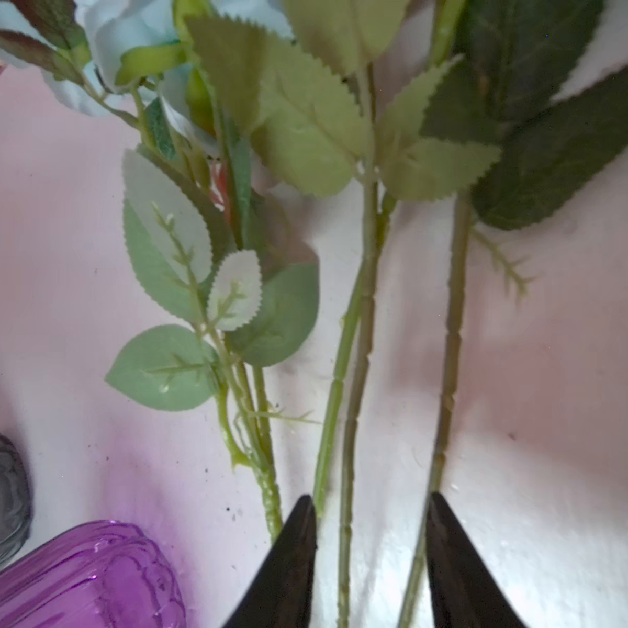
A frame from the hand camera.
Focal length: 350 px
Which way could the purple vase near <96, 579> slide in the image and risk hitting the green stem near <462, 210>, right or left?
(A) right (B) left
(A) right
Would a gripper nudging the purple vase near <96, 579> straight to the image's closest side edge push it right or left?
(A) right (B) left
(B) left
